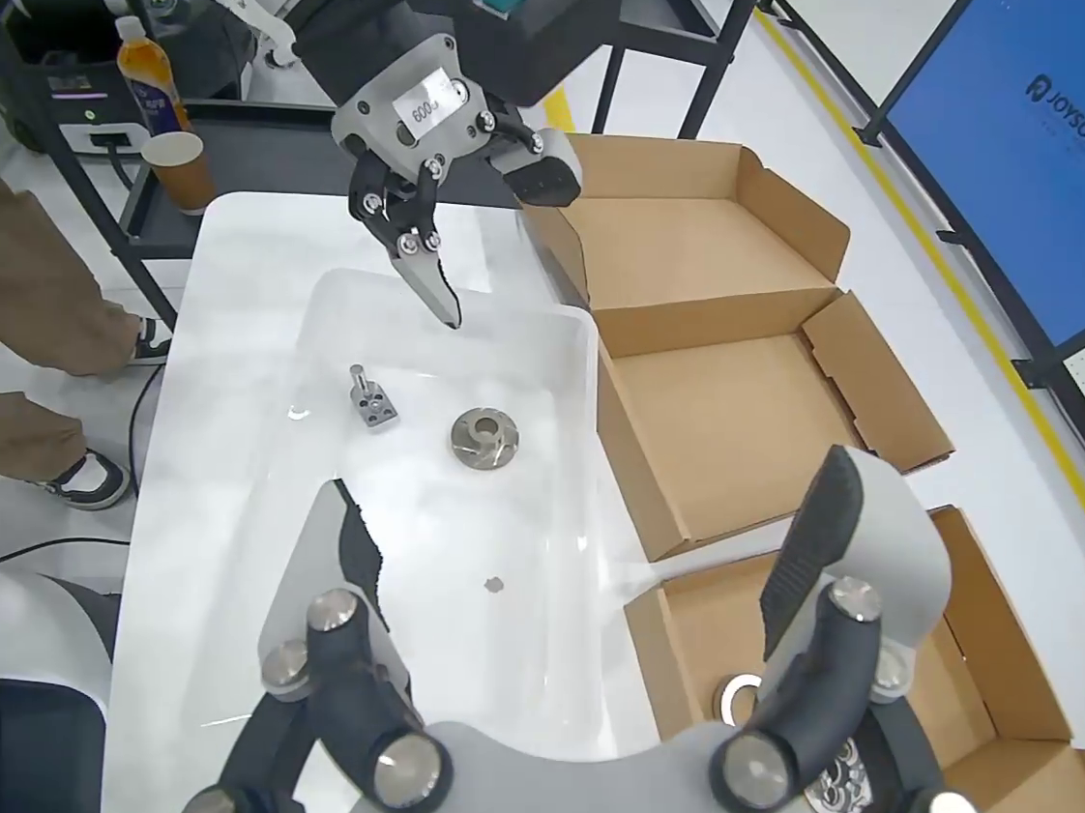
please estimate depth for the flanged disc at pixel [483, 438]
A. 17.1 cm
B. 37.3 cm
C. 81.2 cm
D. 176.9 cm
B
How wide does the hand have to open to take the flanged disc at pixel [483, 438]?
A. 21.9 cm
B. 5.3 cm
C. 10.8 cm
B
